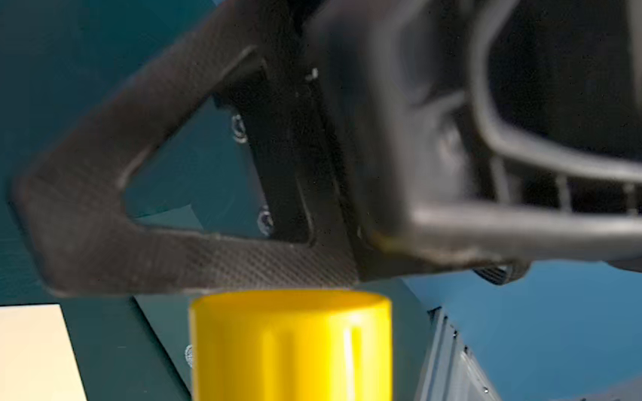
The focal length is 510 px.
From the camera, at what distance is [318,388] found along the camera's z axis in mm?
56

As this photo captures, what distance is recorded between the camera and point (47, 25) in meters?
0.404

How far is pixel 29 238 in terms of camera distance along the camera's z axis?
0.203ft

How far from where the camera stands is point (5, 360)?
0.250m

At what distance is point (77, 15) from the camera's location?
1.434 ft

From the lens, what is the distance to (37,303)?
0.281m
